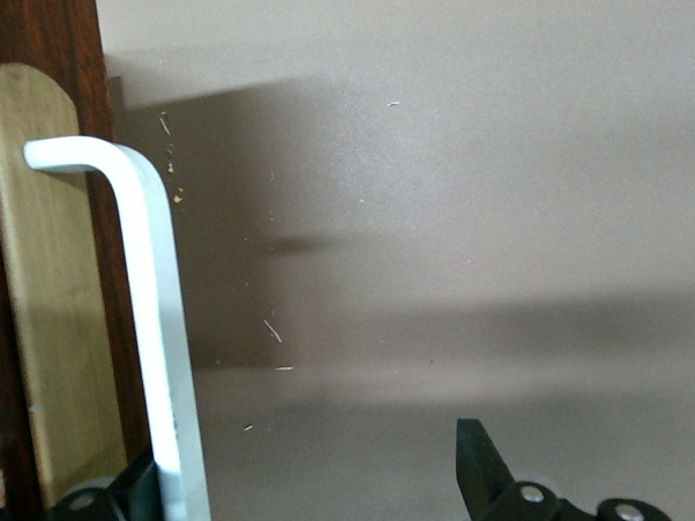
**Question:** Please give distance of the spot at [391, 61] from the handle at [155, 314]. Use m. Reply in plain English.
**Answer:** A string stretched from the spot at [391, 61] to the handle at [155, 314] would measure 0.192 meters.

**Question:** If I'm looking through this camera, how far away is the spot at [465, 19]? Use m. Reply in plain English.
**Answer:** The spot at [465, 19] sits 0.234 meters from the camera.

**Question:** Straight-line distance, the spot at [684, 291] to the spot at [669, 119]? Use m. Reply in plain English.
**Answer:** The 3D distance between the spot at [684, 291] and the spot at [669, 119] comes to 0.088 meters.

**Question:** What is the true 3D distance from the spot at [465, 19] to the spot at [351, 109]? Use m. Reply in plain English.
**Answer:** A string stretched from the spot at [465, 19] to the spot at [351, 109] would measure 0.075 meters.

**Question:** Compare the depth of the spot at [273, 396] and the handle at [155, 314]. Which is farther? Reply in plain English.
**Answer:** Between the handle at [155, 314] and the spot at [273, 396], the one that lies farther from the camera is the spot at [273, 396].

